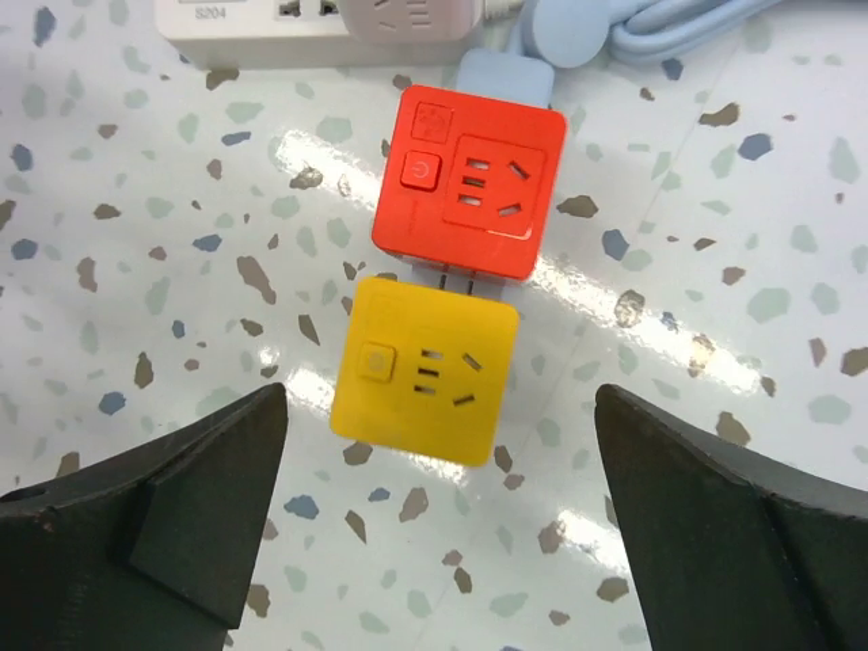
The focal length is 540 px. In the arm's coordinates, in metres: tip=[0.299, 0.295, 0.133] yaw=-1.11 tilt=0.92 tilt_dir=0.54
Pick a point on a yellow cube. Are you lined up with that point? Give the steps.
Yellow cube: pixel (423, 369)
Spot straight below the gripper: (452, 388)
Error right in the picture ≈ -0.010 m
Error up in the picture ≈ 0.006 m
Picture right, in the arm's axes = (cos(yaw), sin(yaw)) = (cos(-1.11), sin(-1.11)) = (0.445, -0.896)
Picture up, in the arm's axes = (-sin(yaw), cos(yaw)) = (0.896, 0.445)
Move = error right × picture right + error up × picture up = -0.010 × (0.445, -0.896) + 0.006 × (0.896, 0.445) = (0.001, 0.012) m
Goal = tip + move = (0.299, 0.295) + (0.001, 0.012) = (0.300, 0.307) m
Distance to move = √(0.001² + 0.012²) = 0.012 m
Lined up (within 0.02 m)? 0.012 < 0.02, so yes
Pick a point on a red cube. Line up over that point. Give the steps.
Red cube: pixel (469, 182)
Spot straight below the gripper: (452, 388)
Error right in the picture ≈ 0.006 m
Error up in the picture ≈ 0.073 m
Picture right, in the arm's axes = (cos(yaw), sin(yaw)) = (cos(-1.11), sin(-1.11)) = (0.445, -0.896)
Picture up, in the arm's axes = (-sin(yaw), cos(yaw)) = (0.896, 0.445)
Move = error right × picture right + error up × picture up = 0.006 × (0.445, -0.896) + 0.073 × (0.896, 0.445) = (0.068, 0.027) m
Goal = tip + move = (0.299, 0.295) + (0.068, 0.027) = (0.367, 0.322) m
Distance to move = √(0.068² + 0.027²) = 0.073 m
Lined up to begin with (within 0.02 m)? 0.073 ≥ 0.02, so no
